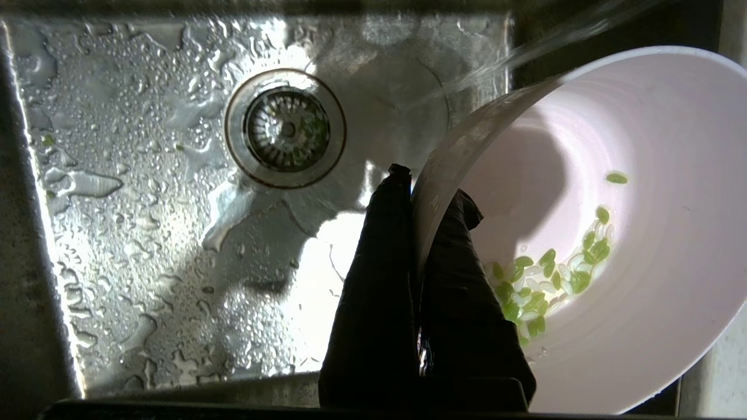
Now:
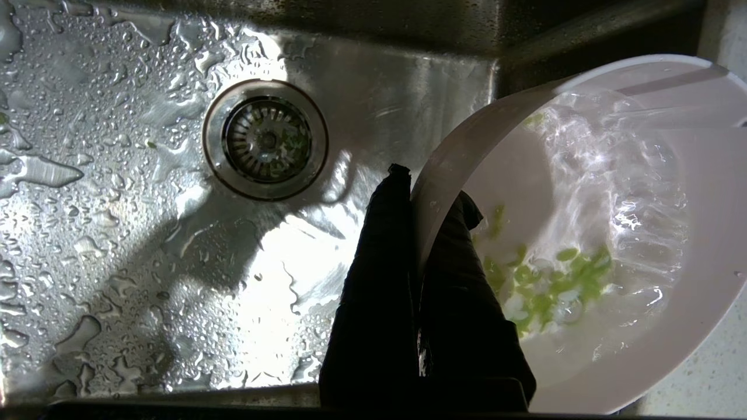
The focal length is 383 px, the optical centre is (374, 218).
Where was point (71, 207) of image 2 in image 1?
[117, 215]
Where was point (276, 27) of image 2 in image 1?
[280, 15]
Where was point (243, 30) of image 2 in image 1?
[248, 24]
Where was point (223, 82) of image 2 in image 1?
[238, 78]
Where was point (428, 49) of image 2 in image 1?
[435, 13]
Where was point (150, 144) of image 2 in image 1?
[178, 147]
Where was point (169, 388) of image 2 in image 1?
[224, 378]
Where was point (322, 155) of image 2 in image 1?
[341, 137]
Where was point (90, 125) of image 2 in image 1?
[123, 136]
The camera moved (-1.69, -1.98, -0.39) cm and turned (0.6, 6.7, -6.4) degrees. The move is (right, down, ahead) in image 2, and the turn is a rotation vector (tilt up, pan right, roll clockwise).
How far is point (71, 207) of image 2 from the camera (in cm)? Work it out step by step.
In image 1: (117, 215)
Lens distortion: small
Without the rotation = (117, 215) rotated by (-0.6, -6.7, 6.4) degrees = (48, 185)
Disparity in x = 48 − 71 = -23 px
Pixels from centre = 48 − 374 = -326 px
Depth = (focal length × move right − pixels from centre × move ahead) / disparity = (383 × (-1.69) − (-326) × (-0.39)) / (-23) = (-647.27 − 127.14) / (-23) = -774.41 / (-23) = 33.7 cm
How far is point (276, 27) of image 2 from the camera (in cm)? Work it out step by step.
In image 1: (280, 15)
Lens distortion: small
Without the rotation = (280, 15) rotated by (-0.6, -6.7, 6.4) degrees = (256, 2)
Disparity in y = 2 − 27 = -25 px
Pixels from centre = 2 − 218 = -216 px
Depth = (focal length × move down − pixels from centre × move ahead) / disparity = (383 × (-1.98) − (-216) × (-0.39)) / (-25) = (-758.34 − 84.24) / (-25) = -842.58 / (-25) = 33.7 cm
